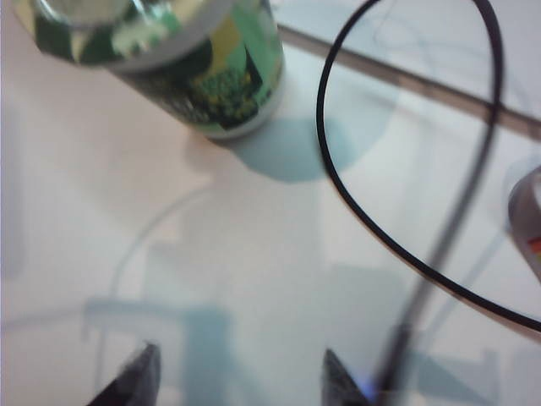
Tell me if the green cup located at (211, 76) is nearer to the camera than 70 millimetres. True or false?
false
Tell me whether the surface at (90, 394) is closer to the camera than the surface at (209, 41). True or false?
false
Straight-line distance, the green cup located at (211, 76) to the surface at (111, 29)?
38 millimetres
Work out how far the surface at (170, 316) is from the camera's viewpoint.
189 millimetres
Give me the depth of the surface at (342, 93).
190 millimetres
